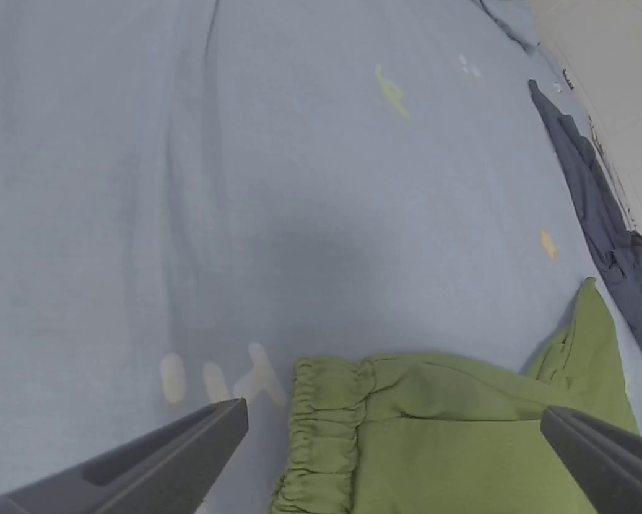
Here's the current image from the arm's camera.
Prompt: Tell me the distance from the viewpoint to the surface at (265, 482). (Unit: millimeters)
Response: Looks like 108 millimeters.

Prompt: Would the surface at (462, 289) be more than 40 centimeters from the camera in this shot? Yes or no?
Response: no

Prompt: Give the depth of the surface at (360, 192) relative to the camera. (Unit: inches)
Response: The camera is 7.0 inches from the surface at (360, 192).

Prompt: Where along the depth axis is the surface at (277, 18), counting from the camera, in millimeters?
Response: Maybe 197 millimeters.

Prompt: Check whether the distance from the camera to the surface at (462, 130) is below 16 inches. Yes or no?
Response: yes

